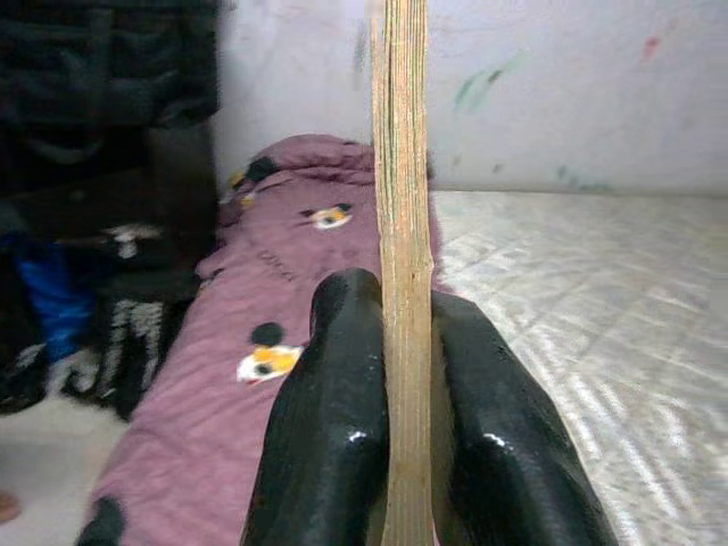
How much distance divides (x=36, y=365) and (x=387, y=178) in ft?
4.263

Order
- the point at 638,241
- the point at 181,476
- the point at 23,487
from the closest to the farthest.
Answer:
the point at 181,476
the point at 23,487
the point at 638,241

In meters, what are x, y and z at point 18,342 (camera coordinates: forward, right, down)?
(1.051, -0.796, 0.163)

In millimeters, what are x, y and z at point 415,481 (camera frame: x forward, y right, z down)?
(75, 8, 34)

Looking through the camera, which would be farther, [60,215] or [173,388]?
[60,215]

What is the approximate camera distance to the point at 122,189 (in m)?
0.927

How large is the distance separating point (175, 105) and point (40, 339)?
68.6cm

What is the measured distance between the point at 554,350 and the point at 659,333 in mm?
196

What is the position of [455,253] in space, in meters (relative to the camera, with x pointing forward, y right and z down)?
(0.974, 0.185, -0.039)

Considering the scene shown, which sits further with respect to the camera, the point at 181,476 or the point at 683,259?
the point at 683,259

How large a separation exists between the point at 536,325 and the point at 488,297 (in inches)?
4.04

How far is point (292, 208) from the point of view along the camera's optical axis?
107.0cm

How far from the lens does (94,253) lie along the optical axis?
101.2 centimetres

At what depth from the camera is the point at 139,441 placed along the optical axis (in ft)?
1.761

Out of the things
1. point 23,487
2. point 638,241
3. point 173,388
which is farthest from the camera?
point 638,241

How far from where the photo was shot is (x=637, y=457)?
0.545 meters

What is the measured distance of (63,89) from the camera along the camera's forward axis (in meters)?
0.806

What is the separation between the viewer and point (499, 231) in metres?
1.076

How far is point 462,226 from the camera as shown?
1089mm

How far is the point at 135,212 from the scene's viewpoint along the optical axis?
0.958 meters

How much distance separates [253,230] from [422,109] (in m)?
0.927

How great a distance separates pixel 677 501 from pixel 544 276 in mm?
466

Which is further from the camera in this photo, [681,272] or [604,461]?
[681,272]
